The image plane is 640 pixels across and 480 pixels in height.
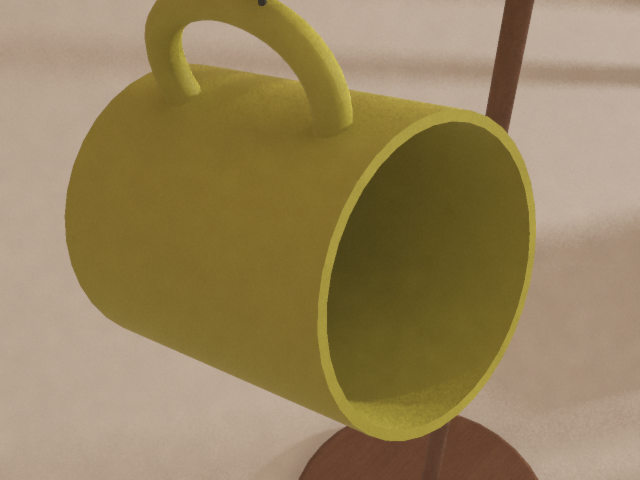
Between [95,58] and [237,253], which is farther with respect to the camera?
[95,58]

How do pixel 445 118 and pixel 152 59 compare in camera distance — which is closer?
pixel 445 118

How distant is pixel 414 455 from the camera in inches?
28.29

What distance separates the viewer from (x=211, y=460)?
73.0 centimetres

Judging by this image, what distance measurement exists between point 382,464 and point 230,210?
0.46 metres

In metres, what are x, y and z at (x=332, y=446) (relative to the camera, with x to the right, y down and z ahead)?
(0.008, 0.127, 0.722)

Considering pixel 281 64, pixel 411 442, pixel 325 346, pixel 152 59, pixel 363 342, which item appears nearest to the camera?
pixel 325 346

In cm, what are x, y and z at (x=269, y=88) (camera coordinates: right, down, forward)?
(-1.4, -4.1, 31.5)

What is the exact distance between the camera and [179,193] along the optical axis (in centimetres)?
30.1

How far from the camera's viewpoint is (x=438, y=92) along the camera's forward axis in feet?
3.09

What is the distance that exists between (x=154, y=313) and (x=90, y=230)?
30 millimetres

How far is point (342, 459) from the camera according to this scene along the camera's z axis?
2.349 feet

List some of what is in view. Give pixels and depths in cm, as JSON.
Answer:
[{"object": "mug", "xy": [266, 207], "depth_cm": 28.0}]

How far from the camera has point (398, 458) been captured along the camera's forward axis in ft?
2.35

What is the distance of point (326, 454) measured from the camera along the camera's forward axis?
0.72 m

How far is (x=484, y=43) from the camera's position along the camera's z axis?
3.212 feet

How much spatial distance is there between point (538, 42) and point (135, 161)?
0.72 meters

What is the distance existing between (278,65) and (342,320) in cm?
62.5
